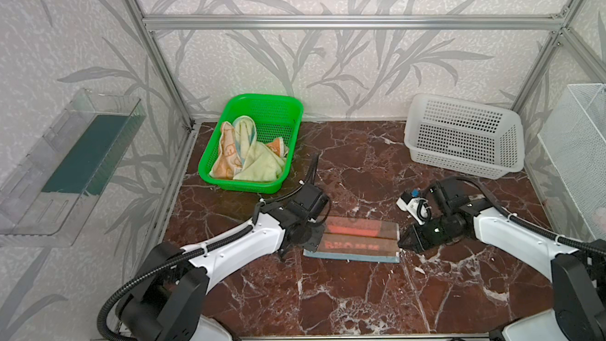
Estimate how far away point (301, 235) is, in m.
0.669
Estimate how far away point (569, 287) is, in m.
0.447
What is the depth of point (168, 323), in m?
0.426
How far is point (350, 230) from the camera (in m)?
0.937
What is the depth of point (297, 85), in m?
1.172
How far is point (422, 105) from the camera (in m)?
1.190
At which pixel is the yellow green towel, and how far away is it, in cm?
(259, 162), 103.8 cm
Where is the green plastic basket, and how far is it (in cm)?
(251, 147), 106.6 cm
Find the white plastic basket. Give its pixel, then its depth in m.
(485, 140), 1.175 m
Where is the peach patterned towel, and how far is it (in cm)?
(228, 162), 103.4 cm
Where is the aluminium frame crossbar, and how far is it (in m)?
(331, 21), 0.967 m
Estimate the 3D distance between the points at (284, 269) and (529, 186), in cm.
79.3
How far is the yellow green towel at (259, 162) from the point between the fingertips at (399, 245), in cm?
47.7
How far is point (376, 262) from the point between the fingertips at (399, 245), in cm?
8.5
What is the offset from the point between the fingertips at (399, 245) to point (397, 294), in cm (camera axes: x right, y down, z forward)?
-0.8, 11.9, -1.7
